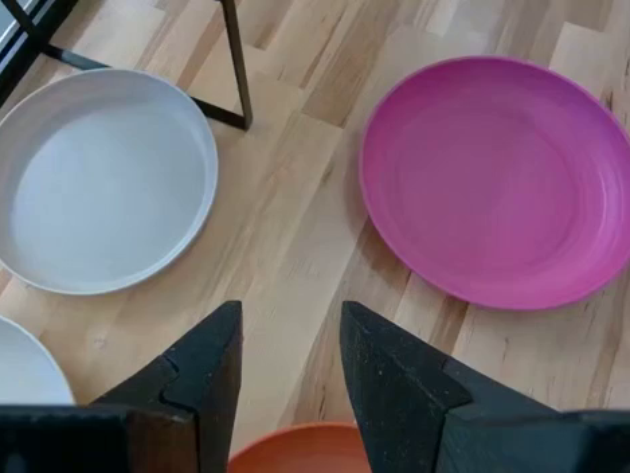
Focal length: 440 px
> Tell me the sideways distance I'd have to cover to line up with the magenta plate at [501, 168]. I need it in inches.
6.9 inches to the right.
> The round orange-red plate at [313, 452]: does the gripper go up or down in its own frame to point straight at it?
Down.
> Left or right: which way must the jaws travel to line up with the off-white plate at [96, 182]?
Left.
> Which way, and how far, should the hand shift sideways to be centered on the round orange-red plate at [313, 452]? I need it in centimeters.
2.4 centimeters to the right.
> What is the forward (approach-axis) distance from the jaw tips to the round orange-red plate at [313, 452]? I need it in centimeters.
11.3 centimeters.
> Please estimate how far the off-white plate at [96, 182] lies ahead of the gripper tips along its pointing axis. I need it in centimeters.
24.6 centimeters.
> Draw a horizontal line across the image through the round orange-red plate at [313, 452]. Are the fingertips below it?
No.
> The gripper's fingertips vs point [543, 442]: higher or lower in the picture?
Higher.
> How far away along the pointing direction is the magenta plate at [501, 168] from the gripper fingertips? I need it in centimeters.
23.5 centimeters.
